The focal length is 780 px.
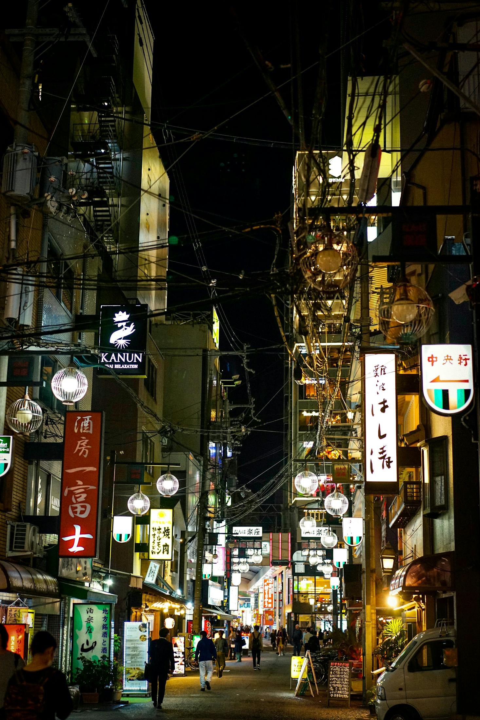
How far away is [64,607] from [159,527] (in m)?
13.4

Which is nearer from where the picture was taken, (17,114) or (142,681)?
(17,114)

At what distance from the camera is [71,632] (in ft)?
71.7

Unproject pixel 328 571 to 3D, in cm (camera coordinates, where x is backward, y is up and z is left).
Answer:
(-5253, -1427, -598)

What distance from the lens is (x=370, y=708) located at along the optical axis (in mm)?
19279

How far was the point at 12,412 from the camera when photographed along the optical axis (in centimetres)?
1708

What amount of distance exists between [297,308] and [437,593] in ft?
31.2

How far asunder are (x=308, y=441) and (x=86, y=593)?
15881 millimetres

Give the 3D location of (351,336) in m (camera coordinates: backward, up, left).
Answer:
(-26.33, 0.80, -3.77)

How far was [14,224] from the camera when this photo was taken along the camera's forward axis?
17.8 metres

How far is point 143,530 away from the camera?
1551 inches

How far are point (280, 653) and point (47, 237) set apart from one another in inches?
1974

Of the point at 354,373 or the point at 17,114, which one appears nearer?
the point at 17,114

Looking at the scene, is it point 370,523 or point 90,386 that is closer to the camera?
point 370,523

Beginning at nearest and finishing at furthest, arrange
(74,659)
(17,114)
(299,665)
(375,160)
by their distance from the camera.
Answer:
1. (375,160)
2. (17,114)
3. (74,659)
4. (299,665)

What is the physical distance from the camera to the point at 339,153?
3669cm

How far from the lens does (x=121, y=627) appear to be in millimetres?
33841

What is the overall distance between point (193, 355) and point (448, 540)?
31.8 metres

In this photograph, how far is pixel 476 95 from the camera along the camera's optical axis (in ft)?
62.2

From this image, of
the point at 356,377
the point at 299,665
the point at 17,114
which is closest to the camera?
the point at 17,114

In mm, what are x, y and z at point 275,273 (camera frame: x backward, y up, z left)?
(-11625, 1294, -531)

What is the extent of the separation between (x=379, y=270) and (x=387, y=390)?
9959 millimetres

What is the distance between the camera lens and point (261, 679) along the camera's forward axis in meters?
31.8
